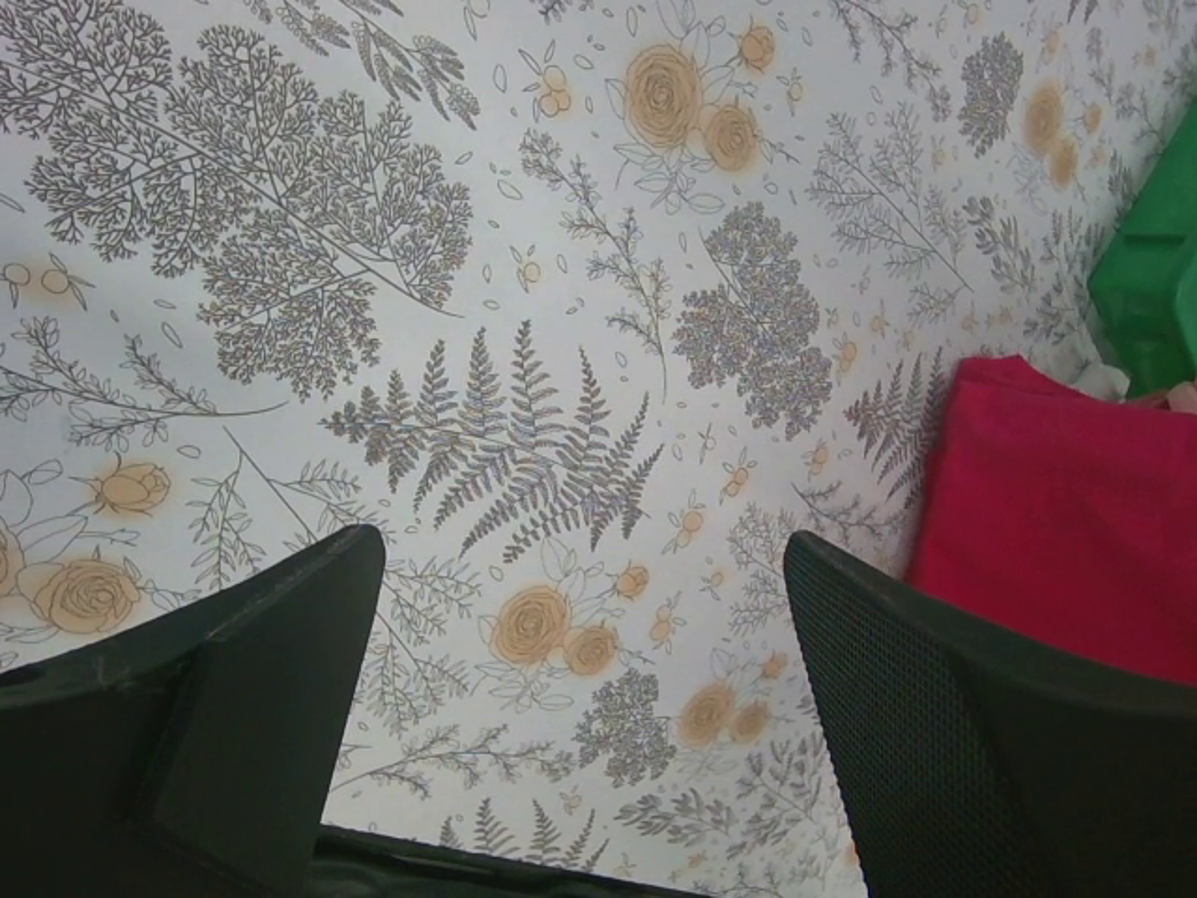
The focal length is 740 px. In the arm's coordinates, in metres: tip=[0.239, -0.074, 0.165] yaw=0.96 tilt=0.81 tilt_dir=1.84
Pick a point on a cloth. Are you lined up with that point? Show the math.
Cloth: at (1061, 494)
Going straight down, the gripper lands at: (355, 406)
Error right in the image ≈ 0.378 m
Error up in the image ≈ -0.082 m
Image right, in the arm's axes = (cos(yaw), sin(yaw)) = (cos(0.96), sin(0.96)) = (0.574, 0.819)
Image up, in the arm's axes = (-sin(yaw), cos(yaw)) = (-0.819, 0.574)
Move = error right × image right + error up × image up = 0.378 × (0.574, 0.819) + (-0.082) × (-0.819, 0.574) = (0.284, 0.263) m
New position = tip + move = (0.239, -0.074) + (0.284, 0.263) = (0.523, 0.189) m
Length of the move = √(0.284² + 0.263²) = 0.387 m
Lined up (within 0.02 m)? 0.387 ≥ 0.02, so no
